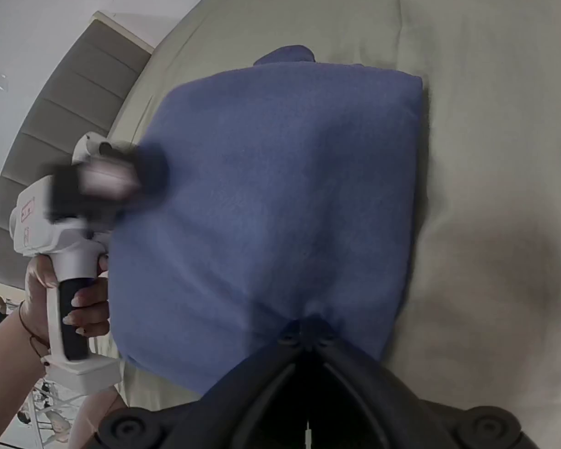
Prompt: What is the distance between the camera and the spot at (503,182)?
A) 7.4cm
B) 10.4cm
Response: A) 7.4cm

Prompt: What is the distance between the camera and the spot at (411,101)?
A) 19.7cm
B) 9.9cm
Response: B) 9.9cm

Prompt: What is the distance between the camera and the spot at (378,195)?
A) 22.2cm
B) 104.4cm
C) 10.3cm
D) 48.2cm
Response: C) 10.3cm

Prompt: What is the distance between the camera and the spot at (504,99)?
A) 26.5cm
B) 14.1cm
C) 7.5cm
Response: C) 7.5cm

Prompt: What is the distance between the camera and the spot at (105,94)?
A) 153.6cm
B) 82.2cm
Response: B) 82.2cm

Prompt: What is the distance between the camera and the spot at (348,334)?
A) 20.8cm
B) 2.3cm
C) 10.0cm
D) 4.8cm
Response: C) 10.0cm

